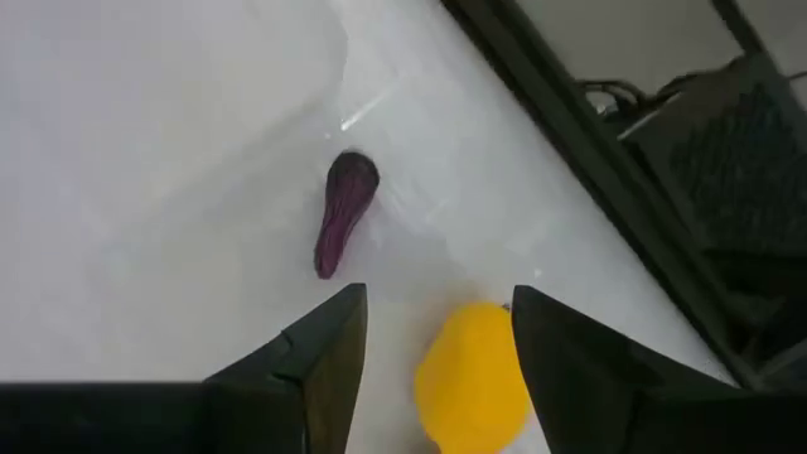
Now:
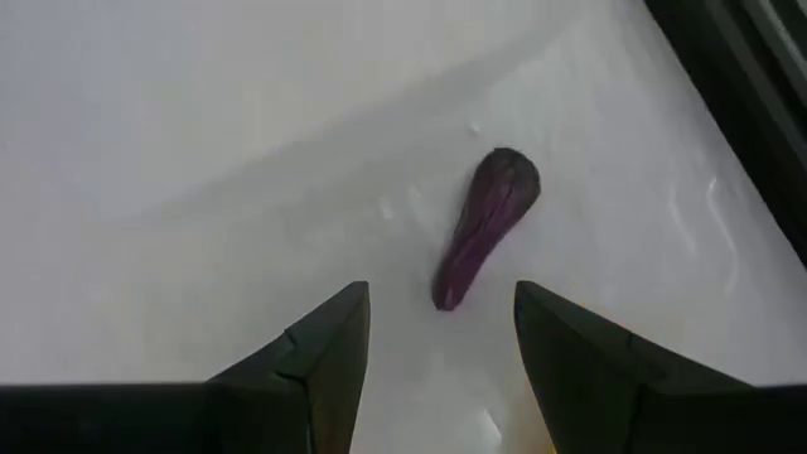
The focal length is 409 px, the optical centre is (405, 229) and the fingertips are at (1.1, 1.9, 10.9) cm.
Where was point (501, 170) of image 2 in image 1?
[345, 171]
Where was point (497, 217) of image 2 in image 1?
[350, 205]
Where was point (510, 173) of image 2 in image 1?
[353, 172]
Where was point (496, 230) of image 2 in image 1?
[350, 214]
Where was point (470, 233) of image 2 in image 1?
[331, 220]
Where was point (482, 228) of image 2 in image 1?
[340, 215]
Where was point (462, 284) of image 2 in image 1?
[334, 258]
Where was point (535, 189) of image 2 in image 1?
[376, 178]
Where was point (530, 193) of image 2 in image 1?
[372, 182]
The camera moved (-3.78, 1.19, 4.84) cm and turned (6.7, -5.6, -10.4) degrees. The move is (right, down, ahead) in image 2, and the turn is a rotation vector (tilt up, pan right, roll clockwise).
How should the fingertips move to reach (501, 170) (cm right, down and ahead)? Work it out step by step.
In image 1: (345, 171)
Lens distortion: small
Corrected for the turn = (345, 171) rotated by (-6.7, 5.6, 10.4) degrees = (393, 213)
Shift in x = 393 − 501 = -108 px
Pixels from centre = 393 − 405 = -12 px
Depth = (focal length × move right − pixels from centre × move ahead) ÷ shift = (409 × (-3.78) − (-12) × 4.84) ÷ (-108) = (-1546.02 − (-58.08)) ÷ (-108) = -1487.94 ÷ (-108) = 13.8 cm
Right of the camera = (x − centre x) × depth ÷ focal length = (501 − 405) × 13.8 ÷ 409 = 3.2 cm
Down from the camera = (y − centre y) × depth ÷ focal length = (170 − 229) × 13.8 ÷ 409 = -2.0 cm
From the fingertips = (right, down, depth) − fingertips = (3.2, -2.0, 13.8) − (1.1, 1.9, 10.9) = (2.1, -3.9, 2.9) cm
Would closing now pinch that exact spot? no
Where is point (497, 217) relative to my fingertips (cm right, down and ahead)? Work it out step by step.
In image 1: (350, 205)
Lens distortion: small
Corrected for the turn = (350, 205) rotated by (-6.7, 5.6, 10.4) degrees = (391, 247)
Shift in x = 391 − 497 = -106 px
Pixels from centre = 391 − 405 = -14 px
Depth = (focal length × move right − pixels from centre × move ahead) ÷ shift = (409 × (-3.78) − (-14) × 4.84) ÷ (-106) = (-1546.02 − (-67.76)) ÷ (-106) = -1478.26 ÷ (-106) = 13.9 cm
Right of the camera = (x − centre x) × depth ÷ focal length = (497 − 405) × 13.9 ÷ 409 = 3.1 cm
Down from the camera = (y − centre y) × depth ÷ focal length = (217 − 229) × 13.9 ÷ 409 = -0.4 cm
From the fingertips = (right, down, depth) − fingertips = (3.1, -0.4, 13.9) − (1.1, 1.9, 10.9) = (2.0, -2.3, 3.0) cm
Would closing now pinch that exact spot? no
